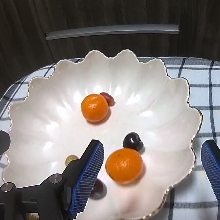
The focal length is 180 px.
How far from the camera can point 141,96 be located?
300mm

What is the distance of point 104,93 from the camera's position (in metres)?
0.310

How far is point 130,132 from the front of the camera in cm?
27.6

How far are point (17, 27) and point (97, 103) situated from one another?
760 millimetres

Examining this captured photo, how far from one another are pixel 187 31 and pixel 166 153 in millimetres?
548

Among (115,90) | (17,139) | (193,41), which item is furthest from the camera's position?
(193,41)

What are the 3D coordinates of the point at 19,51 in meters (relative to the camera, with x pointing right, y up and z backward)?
(-0.507, 0.296, -0.867)

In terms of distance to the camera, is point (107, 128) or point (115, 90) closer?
point (107, 128)

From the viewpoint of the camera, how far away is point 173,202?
19.8 cm

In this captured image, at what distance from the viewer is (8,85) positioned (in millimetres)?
1015

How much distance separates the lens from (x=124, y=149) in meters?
0.220

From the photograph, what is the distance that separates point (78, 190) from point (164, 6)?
2.097 feet

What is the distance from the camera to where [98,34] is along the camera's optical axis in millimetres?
696

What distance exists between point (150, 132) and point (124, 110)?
0.062 m

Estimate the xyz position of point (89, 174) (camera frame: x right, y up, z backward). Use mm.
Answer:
(-13, -37, -99)

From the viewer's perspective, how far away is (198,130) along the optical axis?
186 millimetres

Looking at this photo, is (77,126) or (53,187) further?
(77,126)
